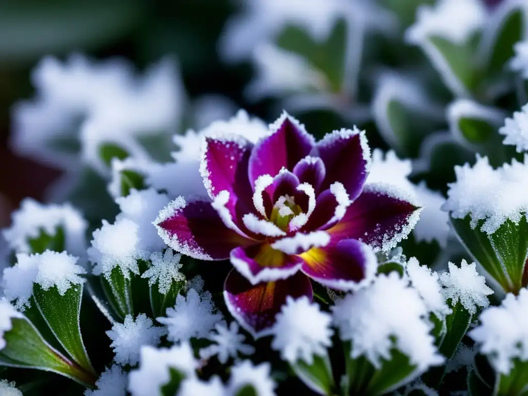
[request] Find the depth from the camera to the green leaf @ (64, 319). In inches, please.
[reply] I'd estimate 7.1 in.
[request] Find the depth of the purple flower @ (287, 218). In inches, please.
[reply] I'd estimate 7.1 in.
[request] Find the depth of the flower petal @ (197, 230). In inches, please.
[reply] I'd estimate 7.0 in.
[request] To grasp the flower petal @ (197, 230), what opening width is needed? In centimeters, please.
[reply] 1.0 cm
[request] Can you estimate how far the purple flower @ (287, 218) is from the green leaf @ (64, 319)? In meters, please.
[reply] Looks like 0.045 m.
